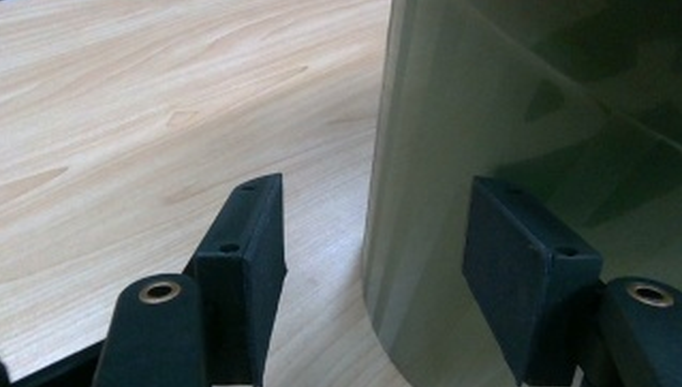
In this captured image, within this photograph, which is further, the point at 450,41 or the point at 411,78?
the point at 411,78

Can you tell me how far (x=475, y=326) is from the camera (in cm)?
15.6

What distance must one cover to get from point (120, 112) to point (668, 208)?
0.298 m

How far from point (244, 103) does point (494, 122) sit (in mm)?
243

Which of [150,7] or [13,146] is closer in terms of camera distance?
[13,146]

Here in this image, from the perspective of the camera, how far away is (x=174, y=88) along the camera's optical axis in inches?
12.46

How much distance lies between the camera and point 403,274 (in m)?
0.179

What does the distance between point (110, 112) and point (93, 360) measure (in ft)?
0.865

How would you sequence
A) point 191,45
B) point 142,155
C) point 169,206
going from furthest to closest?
point 191,45 → point 142,155 → point 169,206

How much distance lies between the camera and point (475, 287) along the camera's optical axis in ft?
0.333

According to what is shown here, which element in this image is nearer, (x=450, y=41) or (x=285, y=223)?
(x=450, y=41)

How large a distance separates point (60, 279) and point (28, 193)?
6.1cm

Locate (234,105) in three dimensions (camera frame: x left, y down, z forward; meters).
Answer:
(0.072, -0.059, 0.312)

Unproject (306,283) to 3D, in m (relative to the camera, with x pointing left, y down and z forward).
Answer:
(0.017, 0.046, 0.235)

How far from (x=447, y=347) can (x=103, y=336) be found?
0.496 ft

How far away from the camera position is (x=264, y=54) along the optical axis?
353 mm

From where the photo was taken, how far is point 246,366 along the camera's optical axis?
0.080 meters

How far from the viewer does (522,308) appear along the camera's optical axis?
3.18 inches

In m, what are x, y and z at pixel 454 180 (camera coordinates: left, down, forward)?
(-0.029, -0.003, 0.121)

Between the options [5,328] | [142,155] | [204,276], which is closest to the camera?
[204,276]

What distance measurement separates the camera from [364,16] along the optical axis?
405 mm

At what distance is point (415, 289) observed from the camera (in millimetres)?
175

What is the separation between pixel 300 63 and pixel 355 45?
53 mm
